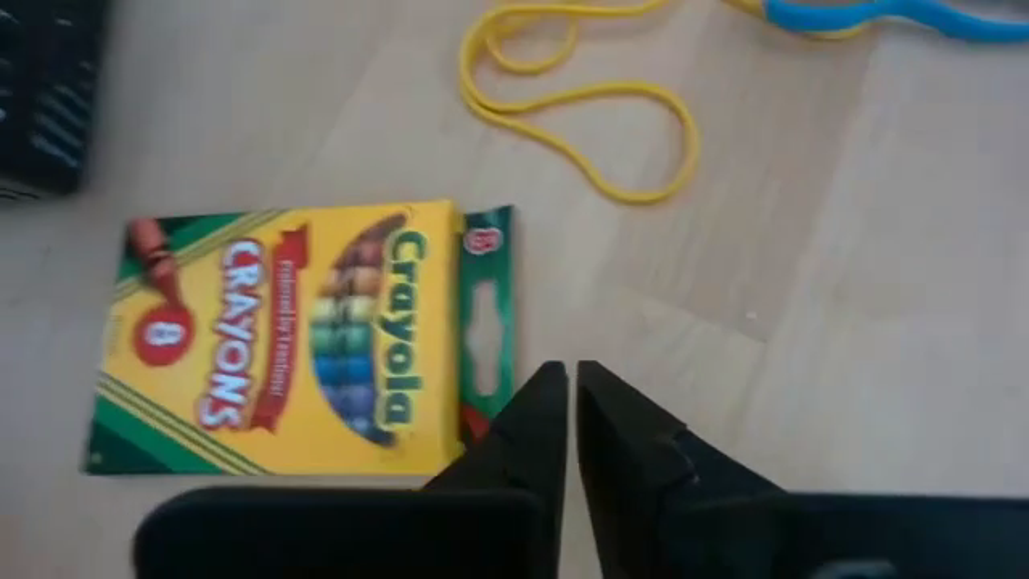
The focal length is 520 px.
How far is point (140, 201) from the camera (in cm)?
16.4
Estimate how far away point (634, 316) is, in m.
0.138
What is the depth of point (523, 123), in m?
0.154
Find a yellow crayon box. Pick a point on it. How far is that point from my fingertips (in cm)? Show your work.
Where the fingertips would meet: at (567, 385), depth ~ 11.0 cm
Yellow crayon box: at (280, 362), depth ~ 13.3 cm
Forward = object depth - fingertip depth = 13.3 - 11.0 = 2.3 cm
Right of the fingertips ~ -7.1 cm
Down from the fingertips ~ -0.2 cm
Straight-line distance = sqrt(forward**2 + right**2 + down**2) = sqrt(2.3**2 + (-7.1)**2 + (-0.2)**2) = 7.5 cm
